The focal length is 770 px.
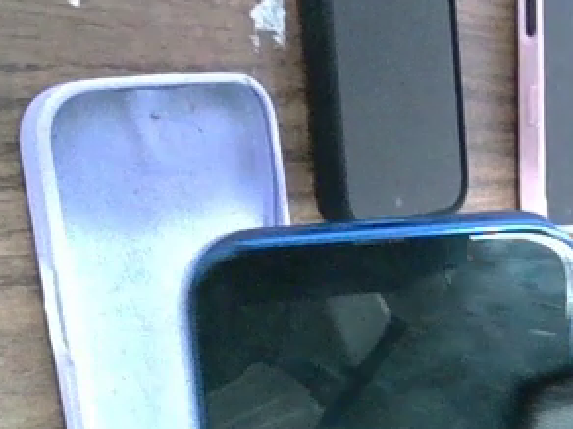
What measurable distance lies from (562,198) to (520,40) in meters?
0.075

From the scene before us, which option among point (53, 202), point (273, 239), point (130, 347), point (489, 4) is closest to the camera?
point (273, 239)

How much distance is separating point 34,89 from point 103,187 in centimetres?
2.9

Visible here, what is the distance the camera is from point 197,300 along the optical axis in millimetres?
133

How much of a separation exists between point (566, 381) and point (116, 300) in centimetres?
11.4

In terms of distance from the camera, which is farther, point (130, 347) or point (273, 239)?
point (130, 347)

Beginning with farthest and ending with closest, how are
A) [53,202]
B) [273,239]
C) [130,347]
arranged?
[130,347]
[53,202]
[273,239]

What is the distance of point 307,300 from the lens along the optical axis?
13.3cm

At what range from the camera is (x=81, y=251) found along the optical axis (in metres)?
0.194

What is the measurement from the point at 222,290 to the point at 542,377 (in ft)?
0.199

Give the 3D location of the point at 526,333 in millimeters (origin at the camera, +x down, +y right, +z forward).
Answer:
(22, 43, 136)

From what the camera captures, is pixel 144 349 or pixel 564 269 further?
pixel 144 349

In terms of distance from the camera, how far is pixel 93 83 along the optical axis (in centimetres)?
18.7

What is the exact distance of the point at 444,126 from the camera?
28.7 centimetres

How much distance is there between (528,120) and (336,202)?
5.23 inches

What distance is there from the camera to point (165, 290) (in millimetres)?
213

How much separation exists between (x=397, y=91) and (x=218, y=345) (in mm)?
157

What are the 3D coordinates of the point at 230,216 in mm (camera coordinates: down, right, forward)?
(1, -16, 225)

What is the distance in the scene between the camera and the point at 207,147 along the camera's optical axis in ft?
0.721

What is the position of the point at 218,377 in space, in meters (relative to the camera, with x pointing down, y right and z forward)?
(0.029, -0.012, 0.136)

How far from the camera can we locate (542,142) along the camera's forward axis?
1.104ft

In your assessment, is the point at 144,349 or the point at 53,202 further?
the point at 144,349

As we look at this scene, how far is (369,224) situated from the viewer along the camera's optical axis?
5.35 inches
